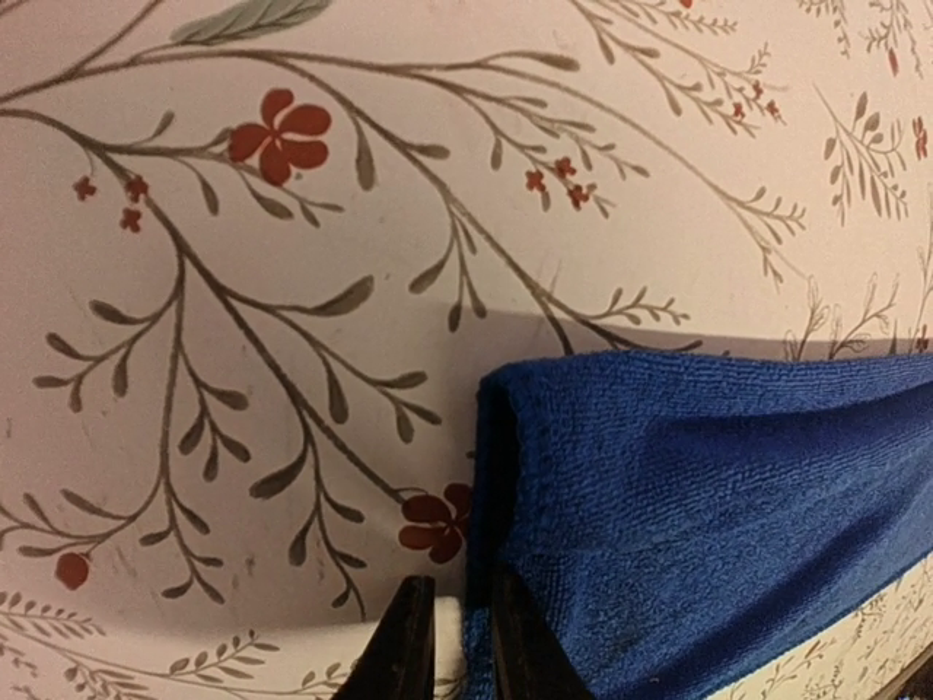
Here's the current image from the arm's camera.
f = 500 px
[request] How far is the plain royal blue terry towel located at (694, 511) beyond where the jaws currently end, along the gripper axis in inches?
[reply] Around 0.4 inches.
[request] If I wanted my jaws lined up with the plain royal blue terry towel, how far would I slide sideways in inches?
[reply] Right by 2.0 inches.
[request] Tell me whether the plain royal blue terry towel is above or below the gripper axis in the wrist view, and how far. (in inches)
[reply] Up by 0.4 inches.
